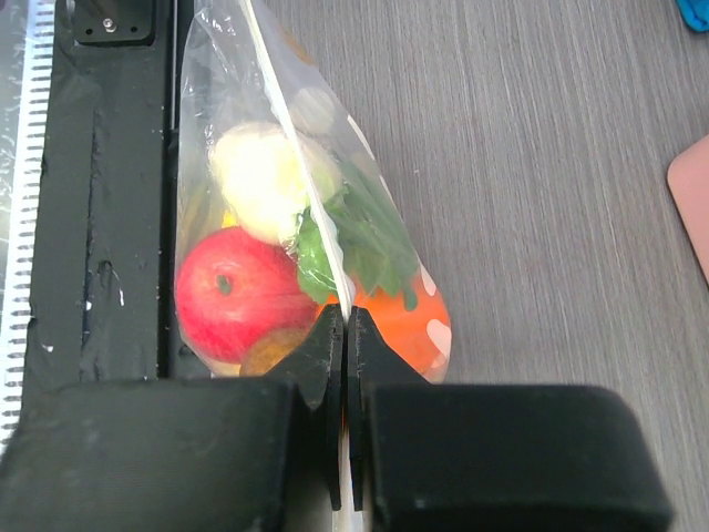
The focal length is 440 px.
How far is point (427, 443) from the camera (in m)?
0.032
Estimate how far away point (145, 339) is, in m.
0.344
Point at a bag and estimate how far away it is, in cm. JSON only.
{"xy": [291, 229], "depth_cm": 17.9}
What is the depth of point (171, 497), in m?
0.030
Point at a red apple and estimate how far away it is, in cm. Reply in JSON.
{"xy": [237, 290], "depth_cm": 20.9}
